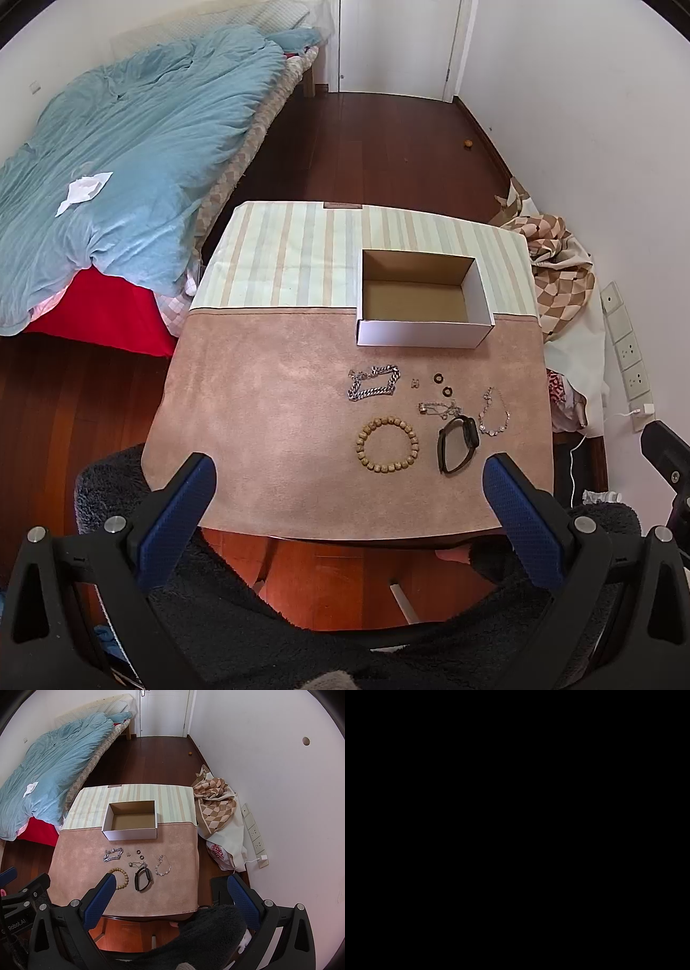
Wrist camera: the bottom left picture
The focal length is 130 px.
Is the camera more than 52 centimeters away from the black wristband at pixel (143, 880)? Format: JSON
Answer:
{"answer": false}
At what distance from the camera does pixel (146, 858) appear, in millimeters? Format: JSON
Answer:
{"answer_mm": 433}
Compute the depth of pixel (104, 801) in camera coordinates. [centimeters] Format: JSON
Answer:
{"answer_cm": 53.9}
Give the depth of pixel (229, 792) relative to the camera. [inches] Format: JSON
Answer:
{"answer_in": 36.6}
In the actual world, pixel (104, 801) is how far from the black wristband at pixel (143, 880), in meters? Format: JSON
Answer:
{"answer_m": 0.398}
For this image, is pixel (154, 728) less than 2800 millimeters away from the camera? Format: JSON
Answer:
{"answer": true}
